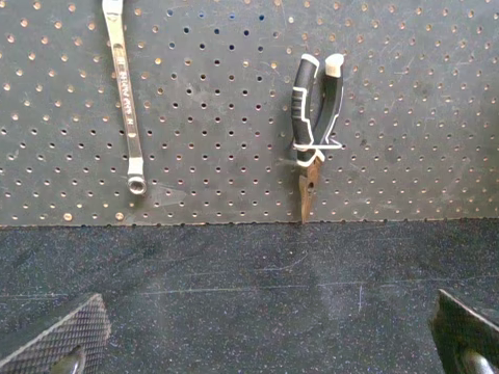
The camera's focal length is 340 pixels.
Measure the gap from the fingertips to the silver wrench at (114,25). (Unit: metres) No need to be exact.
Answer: Distance from the claw tips to the silver wrench at (114,25) is estimated at 0.26 metres.
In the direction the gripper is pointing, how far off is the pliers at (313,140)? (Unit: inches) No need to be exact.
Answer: Projected onto the approach axis, the distance from the fingertips to the pliers at (313,140) comes to 9 inches.
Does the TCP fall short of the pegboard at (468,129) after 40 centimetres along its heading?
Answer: no
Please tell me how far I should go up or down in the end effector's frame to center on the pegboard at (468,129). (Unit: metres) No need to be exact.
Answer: The TCP, moving up or down in the gripper's frame to center on the pegboard at (468,129), needs to go 0.03 metres down.
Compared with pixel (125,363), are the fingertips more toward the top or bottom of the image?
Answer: The fingertips are closer to the top edge than pixel (125,363).
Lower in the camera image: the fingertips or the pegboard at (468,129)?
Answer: The fingertips are lower in the camera image.
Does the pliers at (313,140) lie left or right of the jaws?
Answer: The side of the gripper that the pliers at (313,140) is on is the right.
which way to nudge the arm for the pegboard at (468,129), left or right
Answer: With the gripper as reference, the pegboard at (468,129) sits to the right.
